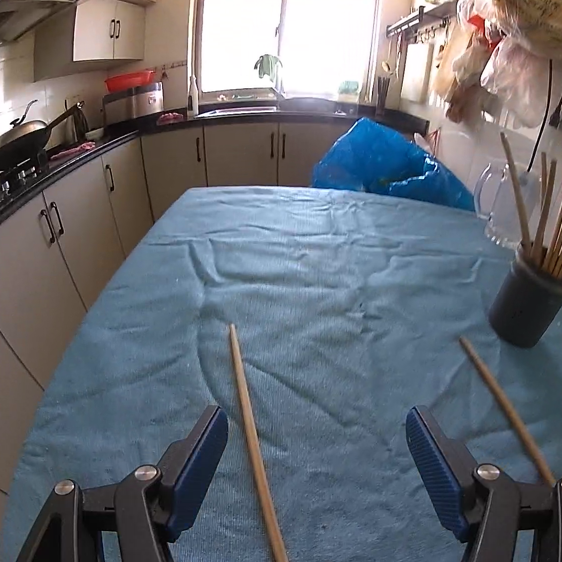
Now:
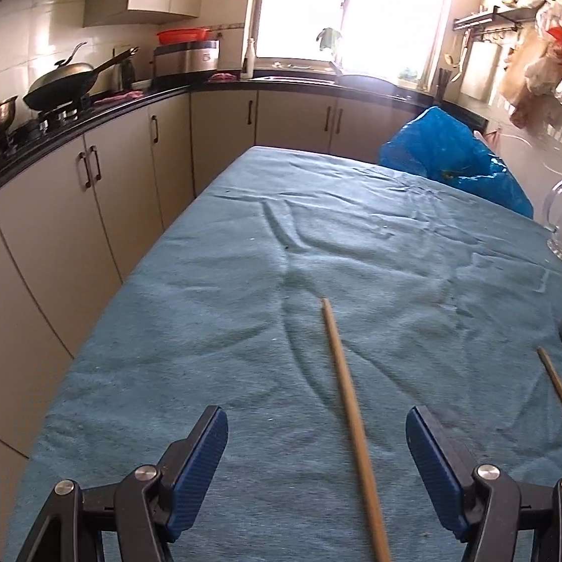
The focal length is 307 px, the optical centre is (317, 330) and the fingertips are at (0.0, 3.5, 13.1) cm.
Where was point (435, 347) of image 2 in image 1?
[337, 353]
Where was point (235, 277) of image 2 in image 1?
[161, 315]
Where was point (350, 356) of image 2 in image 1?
[251, 371]
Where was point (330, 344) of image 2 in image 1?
[233, 363]
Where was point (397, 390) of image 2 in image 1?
[295, 396]
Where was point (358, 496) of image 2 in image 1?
[254, 491]
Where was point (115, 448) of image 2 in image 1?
[71, 461]
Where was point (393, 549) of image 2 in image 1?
[289, 538]
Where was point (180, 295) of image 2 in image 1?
[118, 337]
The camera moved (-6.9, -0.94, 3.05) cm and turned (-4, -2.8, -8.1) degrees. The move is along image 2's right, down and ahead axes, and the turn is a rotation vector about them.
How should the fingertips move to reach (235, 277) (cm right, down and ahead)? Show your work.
In image 1: (161, 315)
Lens distortion: too large to triangulate
Depth by eye ≈ 25.9 cm
Right of the camera ≈ -7.2 cm
Down from the camera ≈ -4.7 cm
From the fingertips = (right, down, depth) − fingertips = (-7.2, -4.7, 25.9) − (0.0, 3.5, 13.1) = (-7.2, -8.2, 12.8) cm
Between the fingers? no
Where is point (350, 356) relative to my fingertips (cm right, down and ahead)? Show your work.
In image 1: (251, 371)
Lens distortion: small
Without the rotation = (251, 371) rotated by (4, 2.8, 8.1) degrees = (263, 341)
Shift in x = 263 − 350 = -87 px
Pixels from centre = 263 − 317 = -54 px
Depth = (focal length × move right − pixels from centre × move ahead) / shift = (307 × (-6.9) − (-54) × 3.05) / (-87) = (-2118.3 − (-164.7)) / (-87) = -1953.6 / (-87) = 22.5 cm
Right of the camera = (x − centre x) × depth / focal length = (350 − 317) × 22.5 / 307 = 2.4 cm
Down from the camera = (y − centre y) × depth / focal length = (356 − 330) × 22.5 / 307 = 1.9 cm
From the fingertips = (right, down, depth) − fingertips = (2.4, 1.9, 22.5) − (0.0, 3.5, 13.1) = (2.4, -1.6, 9.4) cm
Between the fingers? no
